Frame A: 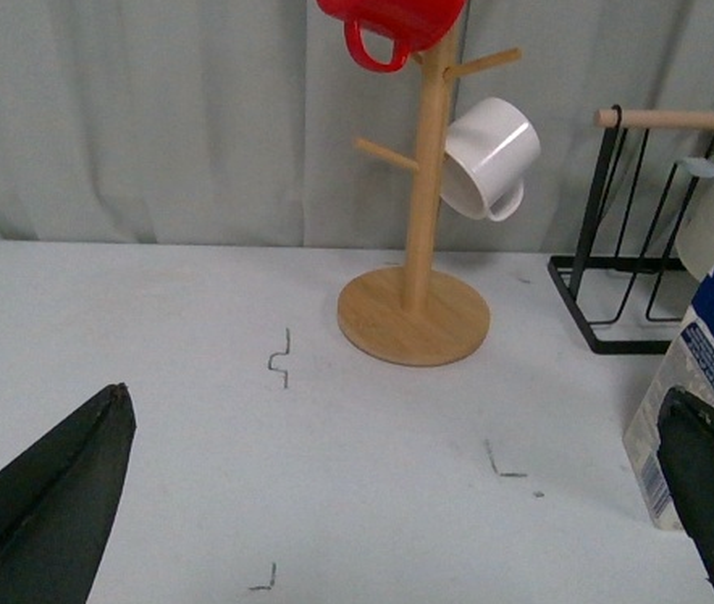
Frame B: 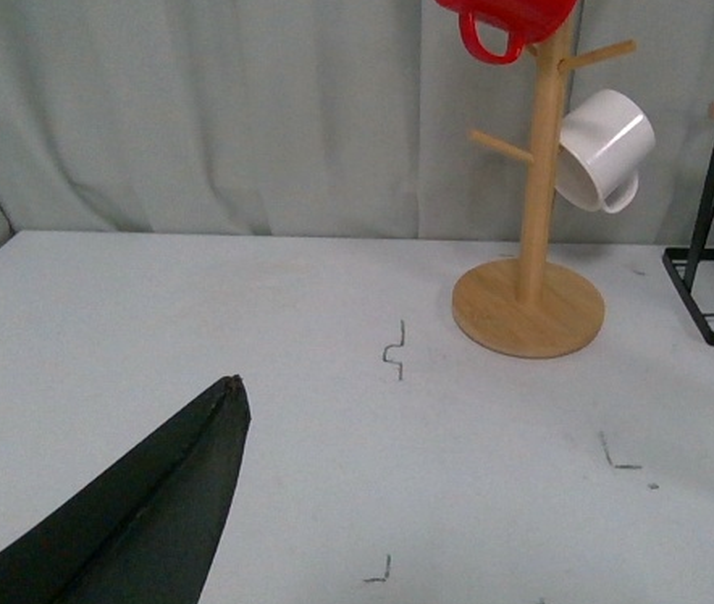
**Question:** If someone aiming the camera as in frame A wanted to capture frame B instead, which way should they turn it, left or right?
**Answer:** left

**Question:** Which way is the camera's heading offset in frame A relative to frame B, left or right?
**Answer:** right

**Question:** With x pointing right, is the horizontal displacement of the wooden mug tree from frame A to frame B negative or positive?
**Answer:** positive

